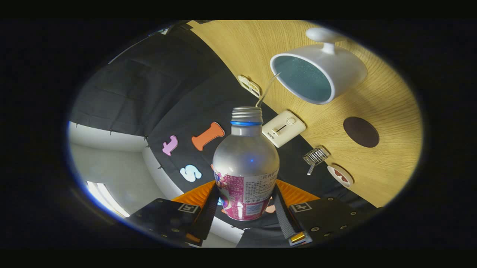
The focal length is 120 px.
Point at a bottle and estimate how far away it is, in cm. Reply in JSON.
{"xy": [246, 161], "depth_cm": 9.7}
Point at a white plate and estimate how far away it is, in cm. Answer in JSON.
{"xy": [341, 179], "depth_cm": 41.8}
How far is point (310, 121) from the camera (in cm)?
37.3
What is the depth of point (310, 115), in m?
0.341
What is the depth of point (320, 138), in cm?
40.5
